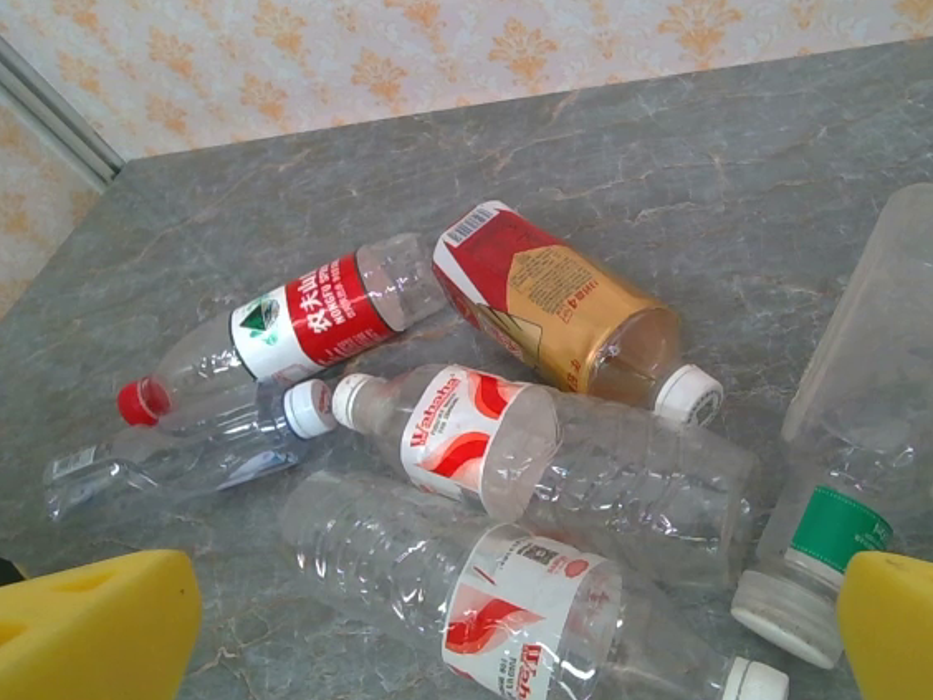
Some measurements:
<question>Is the white-labelled bottle at [559, 629] within 7 centimeters of the gripper fingertips along a straight line?
(A) Yes (B) No</question>
<answer>(B) No</answer>
<question>Please state how far the white label at [521, 580] has to travel left/right, up/down and forward/back, in directions relative to the camera, to get to the white-labelled bottle at [559, 629].</question>
<answer>Right by 1.3 centimeters, down by 1.2 centimeters, back by 1.5 centimeters.</answer>
